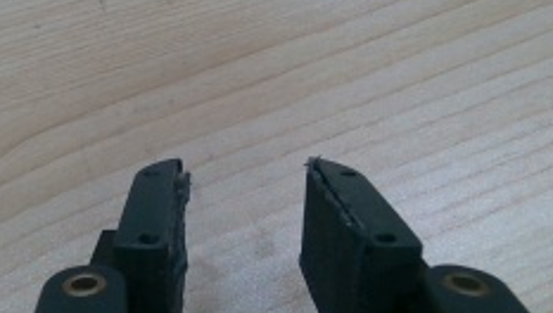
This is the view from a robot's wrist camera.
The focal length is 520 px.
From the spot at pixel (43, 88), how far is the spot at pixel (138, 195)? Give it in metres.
0.094 metres

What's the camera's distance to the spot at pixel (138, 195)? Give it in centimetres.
8.3 centimetres

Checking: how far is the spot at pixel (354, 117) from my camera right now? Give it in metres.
0.158 metres

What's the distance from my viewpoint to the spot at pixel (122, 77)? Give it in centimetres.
16.0 centimetres

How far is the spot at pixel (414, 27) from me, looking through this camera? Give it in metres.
0.175 metres

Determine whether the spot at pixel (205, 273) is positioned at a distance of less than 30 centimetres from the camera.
yep

